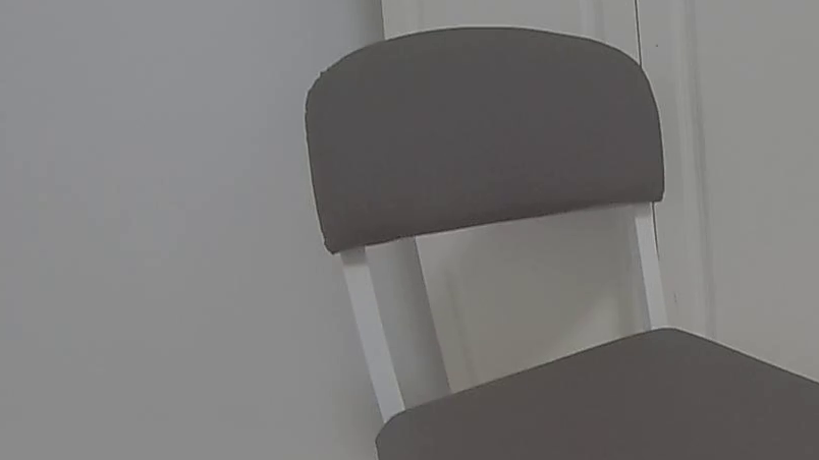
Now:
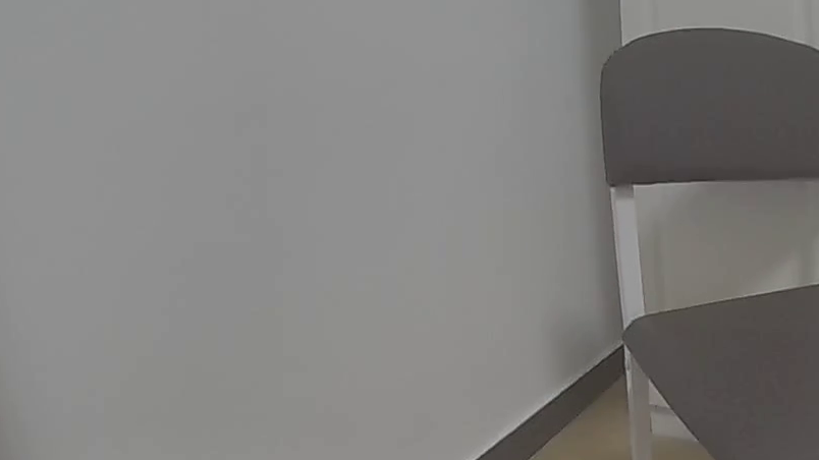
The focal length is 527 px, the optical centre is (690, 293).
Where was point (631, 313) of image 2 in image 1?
[387, 410]
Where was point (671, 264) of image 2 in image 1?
[472, 322]
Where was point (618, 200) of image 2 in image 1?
[348, 268]
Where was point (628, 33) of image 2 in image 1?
[393, 45]
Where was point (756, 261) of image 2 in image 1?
[567, 305]
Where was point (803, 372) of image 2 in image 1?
out of view
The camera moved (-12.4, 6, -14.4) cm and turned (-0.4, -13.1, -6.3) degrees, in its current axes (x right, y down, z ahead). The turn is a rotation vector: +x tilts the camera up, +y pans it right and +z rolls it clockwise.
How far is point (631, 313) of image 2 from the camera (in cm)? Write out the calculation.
Same point in image 1: (387, 410)
Lens distortion: too large to triangulate
Estimated depth ≈ 69.2 cm
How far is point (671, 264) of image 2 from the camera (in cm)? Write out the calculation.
Same point in image 1: (472, 322)
Lens distortion: too large to triangulate
Estimated depth ≈ 102.3 cm
